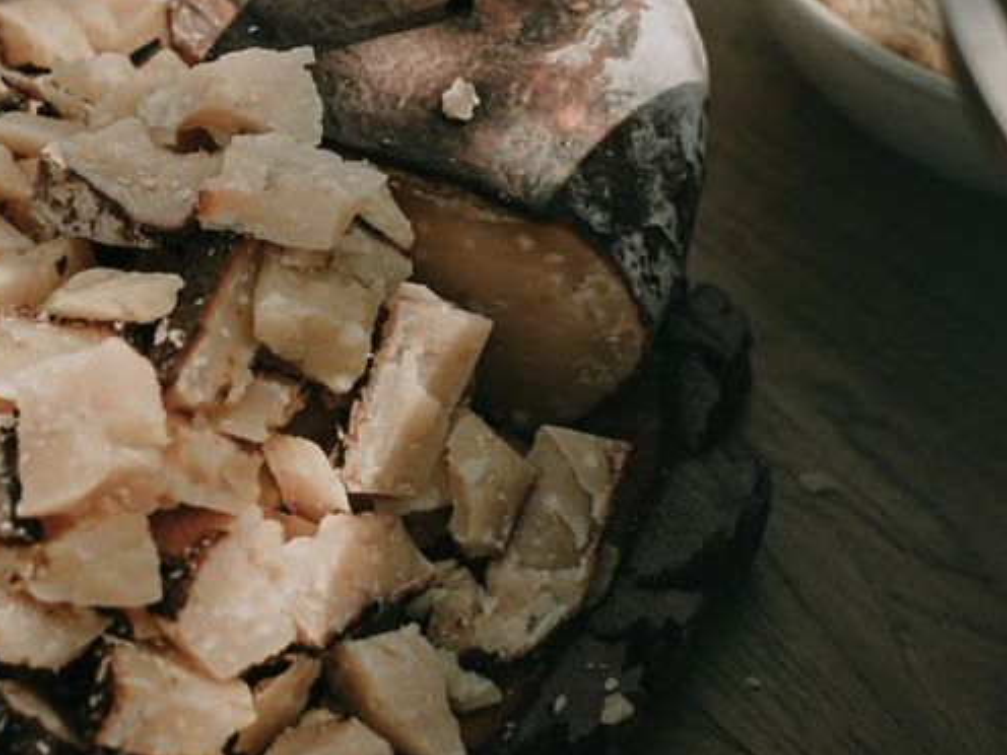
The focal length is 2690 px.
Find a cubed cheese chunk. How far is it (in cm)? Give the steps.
Pixel: (413, 392)
Opposite edges: (374, 494), (445, 303)
Size in the image = √((445 - 374)² + (494 - 303)²) = 204 px
Physical size ≈ 5.3 cm
Distance from the camera = focal length × physical size / size in the image = 2690 × 5.3 / 204 = 69.9 cm
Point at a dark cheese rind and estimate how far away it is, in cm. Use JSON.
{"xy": [520, 51], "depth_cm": 73.5}
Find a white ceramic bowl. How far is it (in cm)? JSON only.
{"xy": [811, 23], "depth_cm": 80.4}
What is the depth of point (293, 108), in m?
0.712
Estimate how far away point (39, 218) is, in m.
0.711
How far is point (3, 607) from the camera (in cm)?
65.8
